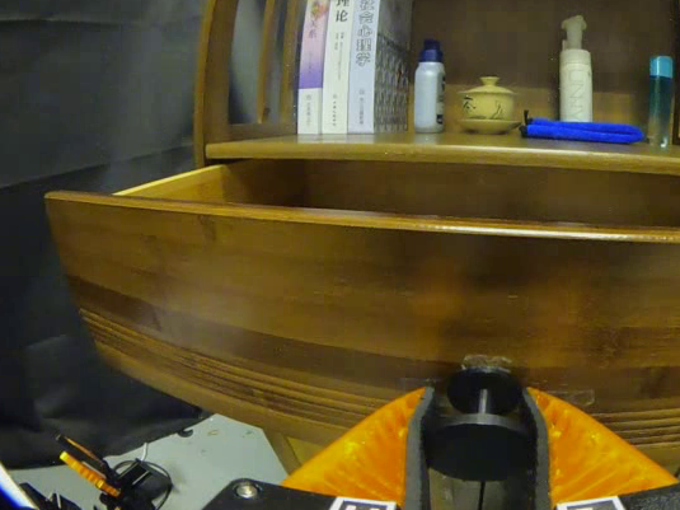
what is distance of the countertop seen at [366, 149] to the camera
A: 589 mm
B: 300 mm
B
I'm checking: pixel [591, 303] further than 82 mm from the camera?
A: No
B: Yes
B
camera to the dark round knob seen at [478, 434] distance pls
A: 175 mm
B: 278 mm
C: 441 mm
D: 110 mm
D
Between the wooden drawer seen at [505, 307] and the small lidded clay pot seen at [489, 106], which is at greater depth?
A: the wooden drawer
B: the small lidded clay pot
B
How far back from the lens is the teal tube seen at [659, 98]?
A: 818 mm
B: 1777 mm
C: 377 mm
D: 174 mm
C
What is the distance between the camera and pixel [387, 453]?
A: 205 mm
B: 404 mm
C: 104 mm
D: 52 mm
C
